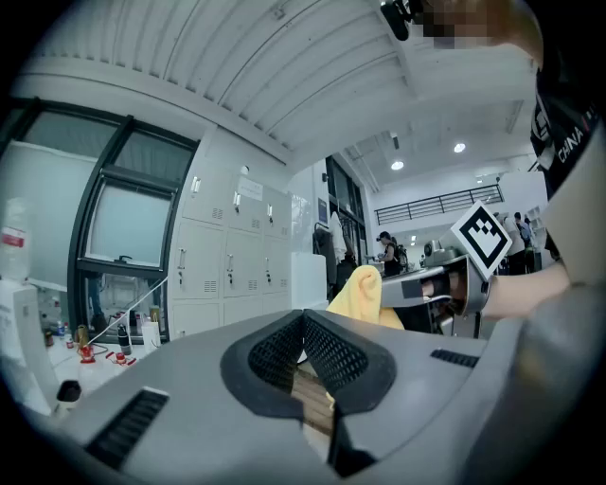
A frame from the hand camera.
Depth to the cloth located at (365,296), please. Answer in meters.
0.151 meters.
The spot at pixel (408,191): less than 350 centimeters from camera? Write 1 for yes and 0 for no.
0
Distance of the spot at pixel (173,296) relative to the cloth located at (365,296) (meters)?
0.939 meters.
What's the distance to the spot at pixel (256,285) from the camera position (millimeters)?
1020 millimeters.
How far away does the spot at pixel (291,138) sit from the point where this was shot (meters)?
1.875 meters.
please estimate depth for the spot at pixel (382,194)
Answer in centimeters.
594.2 centimeters.
